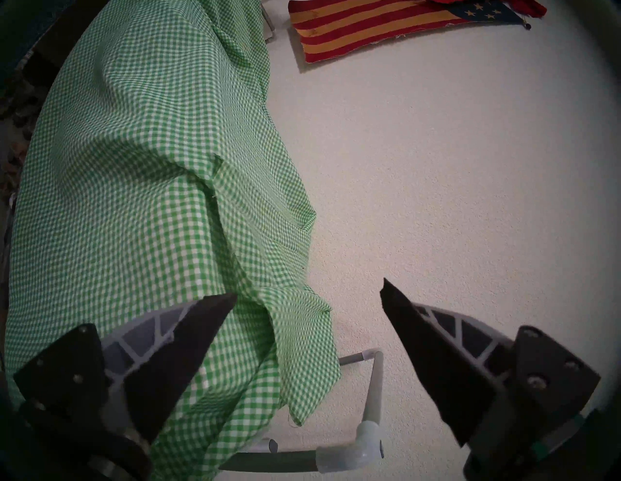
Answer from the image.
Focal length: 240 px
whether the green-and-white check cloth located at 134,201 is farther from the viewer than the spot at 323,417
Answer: Nope
